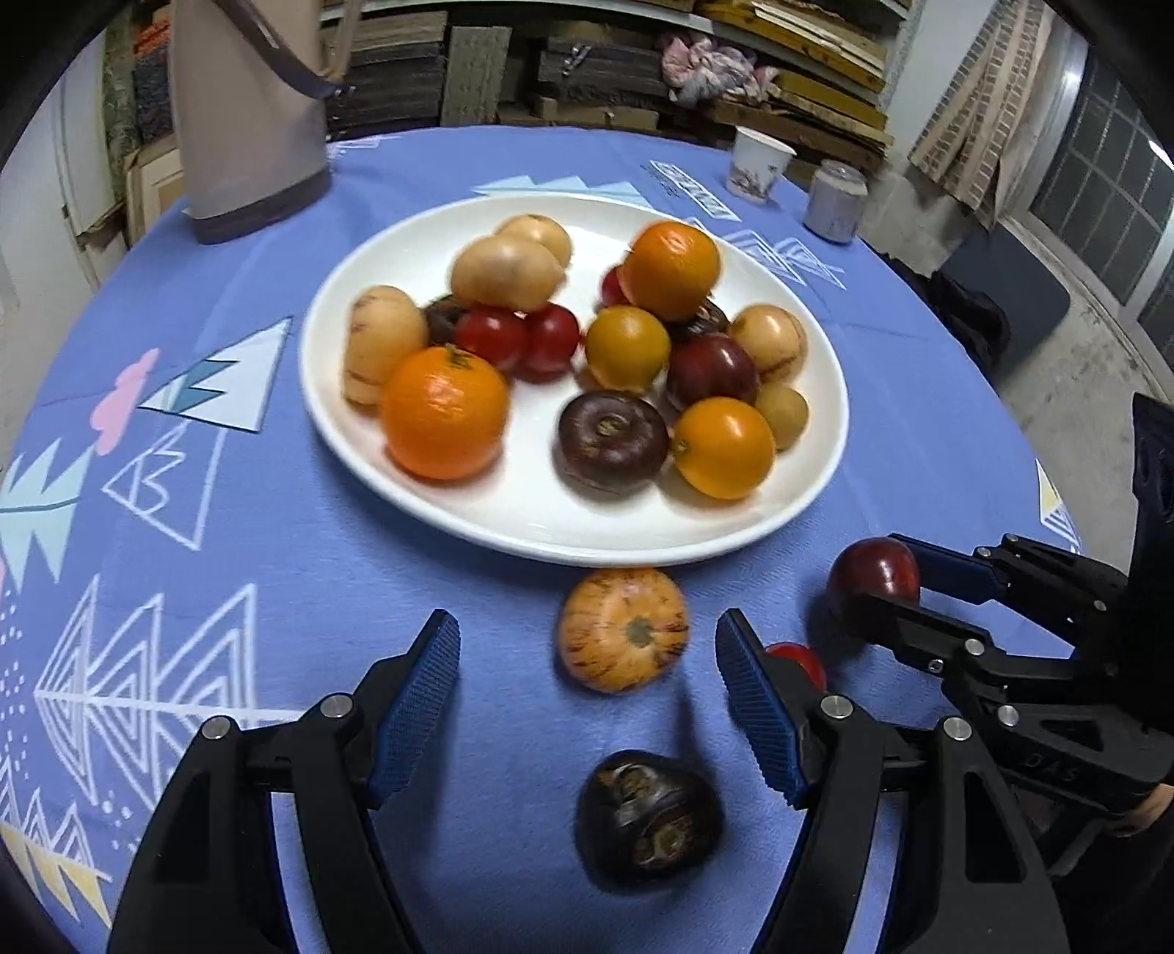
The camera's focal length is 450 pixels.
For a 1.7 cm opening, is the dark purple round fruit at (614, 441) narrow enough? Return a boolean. False
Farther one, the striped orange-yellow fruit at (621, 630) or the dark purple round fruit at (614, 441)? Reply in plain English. Looks like the dark purple round fruit.
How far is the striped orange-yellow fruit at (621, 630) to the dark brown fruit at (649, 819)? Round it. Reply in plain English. Looks like 6 cm.
